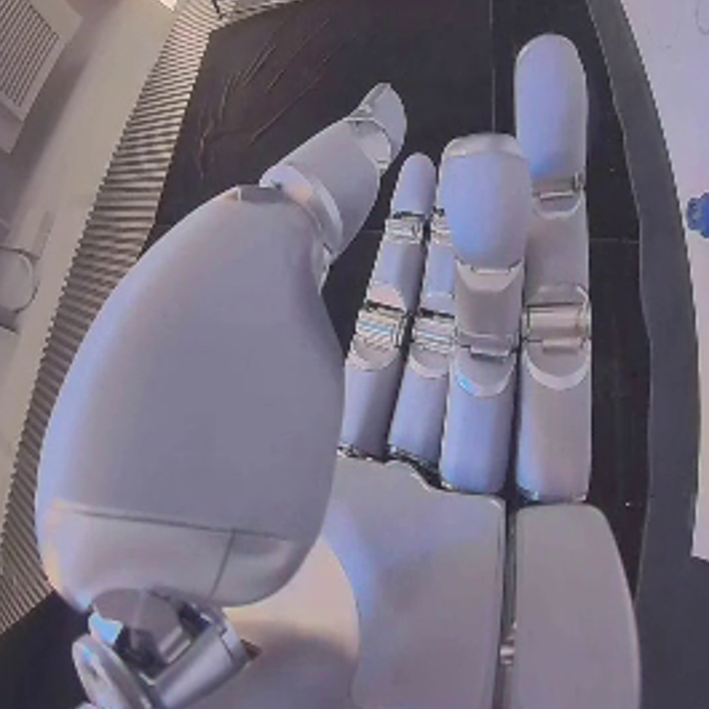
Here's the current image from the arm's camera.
Is there a grey ventilation grille in this image? (Y/N) -> Y
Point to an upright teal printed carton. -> I don't see any upright teal printed carton in this image.
Is the spot at (244, 14) in front of the spot at (129, 9), as seen from the camera? (Y/N) -> Y
What is the depth value of the spot at (100, 57) (centimeters)? -> about 150.1 centimetres
